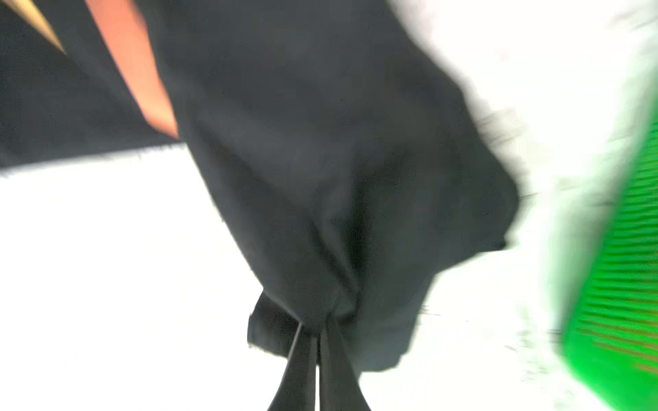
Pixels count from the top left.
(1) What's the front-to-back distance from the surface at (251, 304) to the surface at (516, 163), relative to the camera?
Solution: 3.8 centimeters.
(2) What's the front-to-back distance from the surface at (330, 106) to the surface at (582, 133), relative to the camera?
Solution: 6.0 centimeters.
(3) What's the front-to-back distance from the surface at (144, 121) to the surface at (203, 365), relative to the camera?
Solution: 2.2 centimeters.
